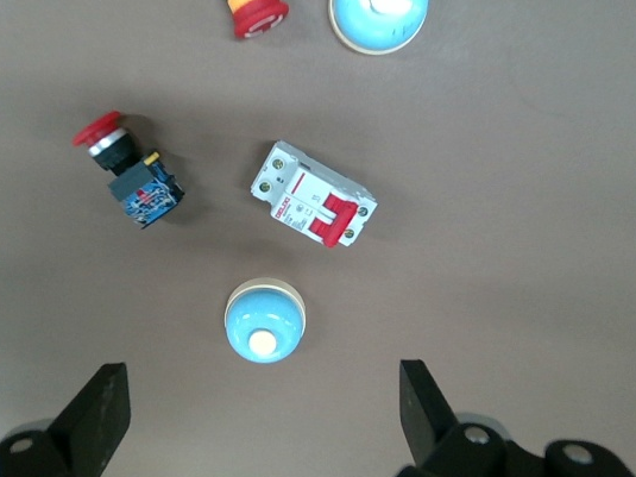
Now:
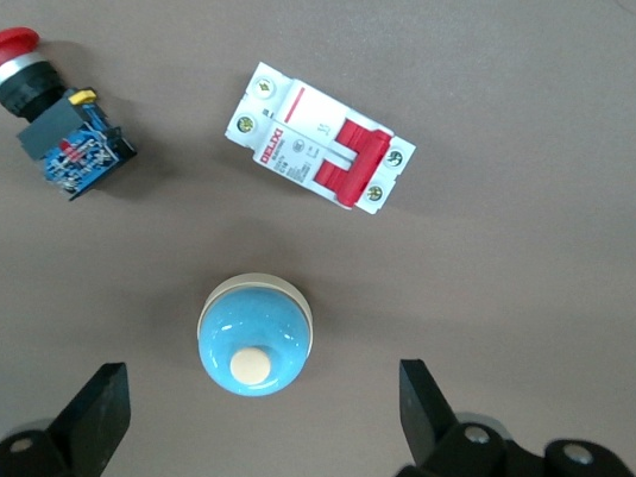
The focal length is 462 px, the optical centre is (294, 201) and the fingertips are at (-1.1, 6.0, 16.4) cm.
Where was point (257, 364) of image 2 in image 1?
[266, 341]
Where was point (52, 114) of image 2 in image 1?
[133, 172]
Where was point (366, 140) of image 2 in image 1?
[342, 207]
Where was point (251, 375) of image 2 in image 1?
[262, 349]
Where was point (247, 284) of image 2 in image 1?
[260, 287]
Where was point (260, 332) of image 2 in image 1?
[269, 320]
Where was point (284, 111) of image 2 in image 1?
[291, 186]
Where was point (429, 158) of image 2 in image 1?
[390, 203]
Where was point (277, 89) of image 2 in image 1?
[287, 165]
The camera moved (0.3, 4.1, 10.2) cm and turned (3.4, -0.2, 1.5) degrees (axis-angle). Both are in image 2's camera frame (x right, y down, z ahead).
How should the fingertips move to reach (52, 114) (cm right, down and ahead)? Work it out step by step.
In image 1: (133, 172)
Lens distortion: small
Corrected for the turn = (133, 172) rotated by (-3.4, 0.2, -1.5) degrees = (135, 204)
Disparity in y = 204 - 114 = 90 px
Pixels from centre = 204 - 201 = 3 px
Depth = (focal length · move down - pixels from centre · move ahead) / disparity = (462 · 4.1 - 3 · 10.2) / 90 = (1894.2 - 30.6) / 90 = 1863.6 / 90 = 20.7 cm
Right of the camera = (x - centre x) · depth / focal length = (52 - 294) · 20.7 / 462 = -10.8 cm
Down from the camera = (y - centre y) · depth / focal length = (114 - 201) · 20.7 / 462 = -3.9 cm
From the fingertips = (right, down, depth) - fingertips = (-10.8, -3.9, 20.7) - (-1.1, 6.0, 16.4) = (-9.7, -9.9, 4.3) cm
If I closed now, would that point be between the fingertips? no
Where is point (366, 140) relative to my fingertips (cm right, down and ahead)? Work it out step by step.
In image 1: (342, 207)
Lens distortion: small
Corrected for the turn = (342, 207) rotated by (-3.4, 0.2, -1.5) degrees = (344, 233)
Disparity in y = 233 - 140 = 93 px
Pixels from centre = 233 - 201 = 32 px
Depth = (focal length · move down - pixels from centre · move ahead) / disparity = (462 · 4.1 - 32 · 10.2) / 93 = (1894.2 - 326.4) / 93 = 1567.8 / 93 = 16.9 cm
Right of the camera = (x - centre x) · depth / focal length = (366 - 294) · 16.9 / 462 = 2.6 cm
Down from the camera = (y - centre y) · depth / focal length = (140 - 201) · 16.9 / 462 = -2.2 cm
From the fingertips = (right, down, depth) - fingertips = (2.6, -2.2, 16.9) - (-1.1, 6.0, 16.4) = (3.7, -8.2, 0.5) cm
If I closed now, would that point be between the fingertips? no
